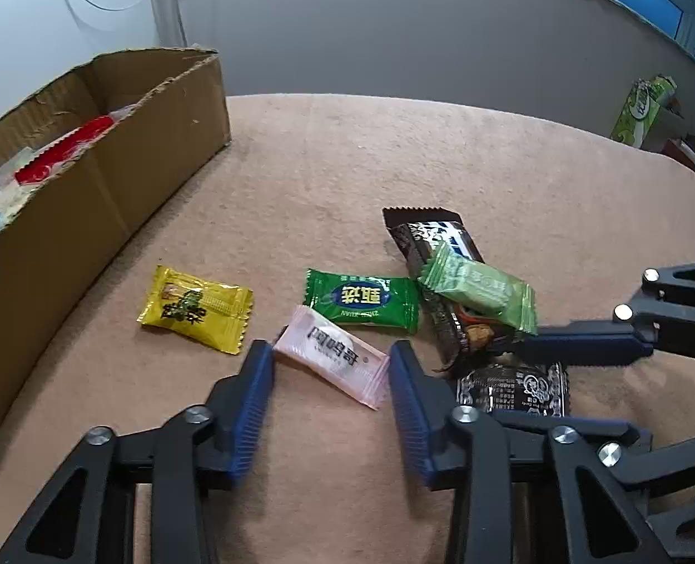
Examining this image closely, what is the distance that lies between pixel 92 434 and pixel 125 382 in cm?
5.5

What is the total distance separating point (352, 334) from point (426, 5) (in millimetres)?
646

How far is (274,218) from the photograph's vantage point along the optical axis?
0.165 meters

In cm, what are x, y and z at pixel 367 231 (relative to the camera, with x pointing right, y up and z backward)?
(1.0, 2.4, -16.3)

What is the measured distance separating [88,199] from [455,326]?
0.156 metres

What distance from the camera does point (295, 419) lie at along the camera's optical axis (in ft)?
0.360

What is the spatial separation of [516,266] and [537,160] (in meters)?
0.116

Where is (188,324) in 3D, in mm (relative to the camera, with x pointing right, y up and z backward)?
(-62, -17, -123)

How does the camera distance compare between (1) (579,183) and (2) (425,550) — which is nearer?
(2) (425,550)

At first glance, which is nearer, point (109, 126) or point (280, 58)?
point (109, 126)

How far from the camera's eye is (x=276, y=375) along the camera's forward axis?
0.119 metres

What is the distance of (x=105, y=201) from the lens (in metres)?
0.123

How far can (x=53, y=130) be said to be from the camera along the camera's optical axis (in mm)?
184

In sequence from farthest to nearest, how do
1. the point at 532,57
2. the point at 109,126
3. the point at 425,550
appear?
1. the point at 532,57
2. the point at 109,126
3. the point at 425,550

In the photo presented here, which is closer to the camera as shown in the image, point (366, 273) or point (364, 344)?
point (364, 344)

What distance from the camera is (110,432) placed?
0.065 metres

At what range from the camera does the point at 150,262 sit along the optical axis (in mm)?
145

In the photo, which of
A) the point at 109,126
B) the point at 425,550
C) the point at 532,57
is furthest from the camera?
the point at 532,57

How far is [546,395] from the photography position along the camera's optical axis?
4.27 inches

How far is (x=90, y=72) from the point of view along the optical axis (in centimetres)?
18.9

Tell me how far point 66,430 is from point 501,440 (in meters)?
0.152

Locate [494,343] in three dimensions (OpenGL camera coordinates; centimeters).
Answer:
(5.4, -2.3, -11.7)

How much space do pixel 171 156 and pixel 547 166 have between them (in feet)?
0.823
